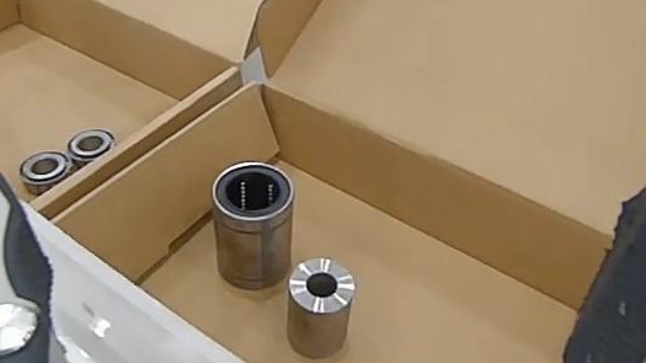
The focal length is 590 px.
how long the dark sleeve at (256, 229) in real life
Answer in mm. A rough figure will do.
85
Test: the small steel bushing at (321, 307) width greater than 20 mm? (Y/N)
Y
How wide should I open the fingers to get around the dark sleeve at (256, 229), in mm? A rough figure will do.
47
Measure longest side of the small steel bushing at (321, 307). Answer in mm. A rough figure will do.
63
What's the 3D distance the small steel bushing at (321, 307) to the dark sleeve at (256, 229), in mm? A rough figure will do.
63
